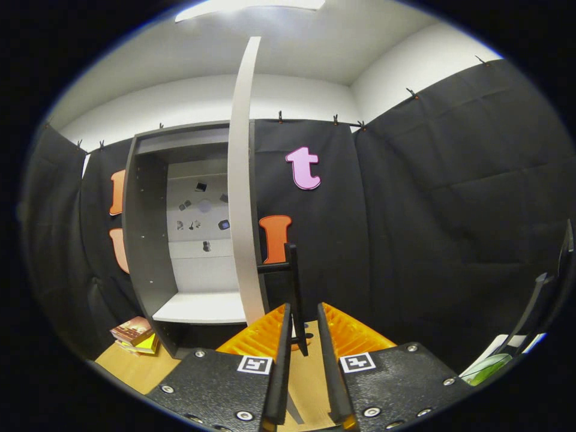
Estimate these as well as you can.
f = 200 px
**Question:** Distance of the point at 161,330 from the lens?
**Answer:** 0.418 m

**Question:** From the camera's point of view, is the point at 290,84 more than 2.8 m away?
**Answer:** no

**Question:** Give an estimate of the distance between the point at 383,166 and the shoe cabinet at 151,240.
**Answer:** 1.157 m

**Question:** Quick sanity check: the shoe cabinet at 151,240 more than 1.2 m out from the camera?
**Answer:** no

**Question:** Can you estimate how far the point at 379,161 is from the point at 149,182?
**Answer:** 1.123 m

